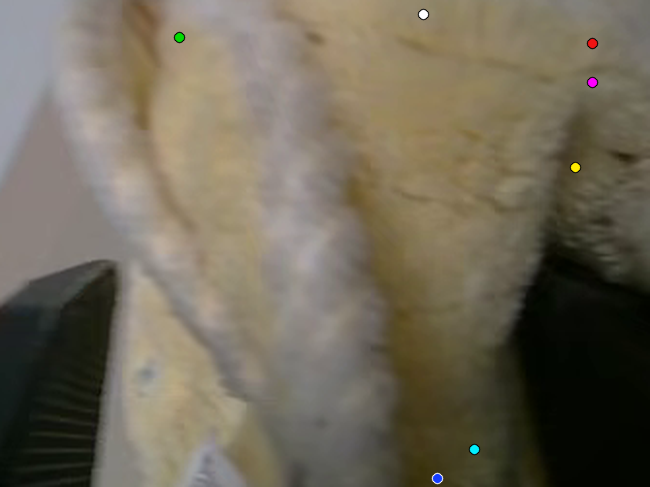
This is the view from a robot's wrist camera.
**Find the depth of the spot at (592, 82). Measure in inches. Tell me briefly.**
Maybe 3.0 inches.

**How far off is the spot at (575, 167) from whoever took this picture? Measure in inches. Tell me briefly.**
Depth: 3.2 inches.

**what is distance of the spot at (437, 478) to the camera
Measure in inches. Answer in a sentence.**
I'd estimate 3.2 inches.

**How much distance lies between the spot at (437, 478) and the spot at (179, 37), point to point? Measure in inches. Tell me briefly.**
Roughly 2.2 inches.

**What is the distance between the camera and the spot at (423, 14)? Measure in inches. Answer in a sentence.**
It's 3.0 inches away.

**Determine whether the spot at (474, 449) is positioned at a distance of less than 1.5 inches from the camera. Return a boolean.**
False

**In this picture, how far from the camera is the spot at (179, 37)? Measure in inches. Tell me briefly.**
Depth: 3.4 inches.

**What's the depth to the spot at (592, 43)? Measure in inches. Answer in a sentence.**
I'd say 3.0 inches.

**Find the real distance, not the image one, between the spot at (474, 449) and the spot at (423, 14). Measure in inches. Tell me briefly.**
Straight line: 1.8 inches.

